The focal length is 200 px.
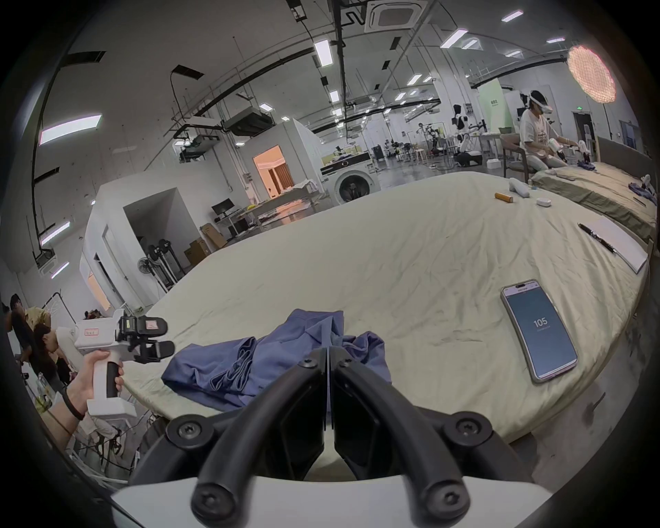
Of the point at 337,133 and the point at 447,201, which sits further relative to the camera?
the point at 337,133

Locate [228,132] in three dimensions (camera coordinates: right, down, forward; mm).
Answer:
(-3526, -4569, 5165)

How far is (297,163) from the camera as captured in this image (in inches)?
252.60

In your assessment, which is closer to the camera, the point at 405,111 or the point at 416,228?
the point at 416,228

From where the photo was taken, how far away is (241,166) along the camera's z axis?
6148 mm

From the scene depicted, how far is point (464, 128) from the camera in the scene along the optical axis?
3097 mm

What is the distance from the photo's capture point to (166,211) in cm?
456.2

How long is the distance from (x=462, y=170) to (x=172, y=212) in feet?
26.047

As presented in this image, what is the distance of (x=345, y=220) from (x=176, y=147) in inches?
287.98

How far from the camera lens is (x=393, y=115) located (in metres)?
6.195

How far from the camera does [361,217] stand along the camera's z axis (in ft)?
2.499

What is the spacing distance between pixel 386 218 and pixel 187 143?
23.055 ft

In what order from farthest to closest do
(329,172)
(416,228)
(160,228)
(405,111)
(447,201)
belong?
1. (405,111)
2. (160,228)
3. (329,172)
4. (447,201)
5. (416,228)

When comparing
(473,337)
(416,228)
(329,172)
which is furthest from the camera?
(329,172)

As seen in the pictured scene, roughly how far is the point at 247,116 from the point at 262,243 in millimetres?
5826

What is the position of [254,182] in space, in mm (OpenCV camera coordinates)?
(-2872, -3142, 6681)

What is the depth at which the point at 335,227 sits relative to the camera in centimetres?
77.0

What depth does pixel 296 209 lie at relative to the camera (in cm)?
623.0

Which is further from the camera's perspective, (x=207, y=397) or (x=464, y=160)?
(x=464, y=160)

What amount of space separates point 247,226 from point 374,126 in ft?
20.958

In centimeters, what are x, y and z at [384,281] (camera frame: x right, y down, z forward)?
(10.3, 3.3, 36.5)

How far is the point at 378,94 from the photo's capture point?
616.1 centimetres

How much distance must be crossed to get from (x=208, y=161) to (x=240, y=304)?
758.4 centimetres
